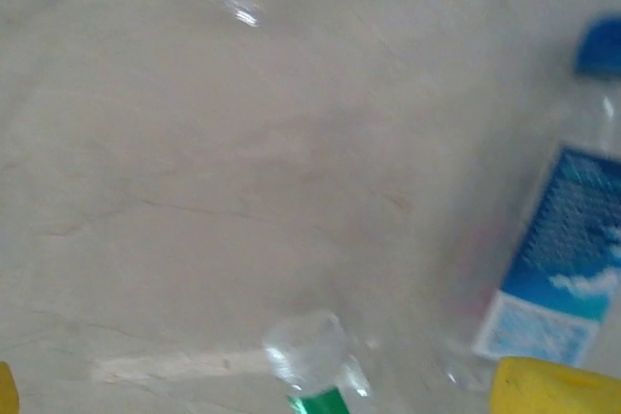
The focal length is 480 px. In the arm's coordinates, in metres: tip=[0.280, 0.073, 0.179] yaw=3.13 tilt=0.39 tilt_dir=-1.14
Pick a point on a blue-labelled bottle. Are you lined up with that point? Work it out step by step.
Blue-labelled bottle: pixel (558, 276)
Spot straight below the gripper: (302, 236)
Gap right in the image ~ 0.102 m
Gap up in the image ~ -0.003 m
Image right, in the arm's axes = (cos(yaw), sin(yaw)) = (cos(3.13), sin(3.13)) = (-1.000, 0.012)
Image up, in the arm's axes = (-sin(yaw), cos(yaw)) = (-0.012, -1.000)
Move = gap right * image right + gap up * image up = 0.102 * (-1.000, 0.012) + (-0.003) * (-0.012, -1.000) = (-0.102, 0.004) m
Target = tip + move = (0.280, 0.073) + (-0.102, 0.004) = (0.178, 0.077) m
Length of the move = sqrt((-0.102)**2 + 0.004**2) = 0.102 m
Lined up (within 0.02 m)? 0.102 >= 0.02, so no
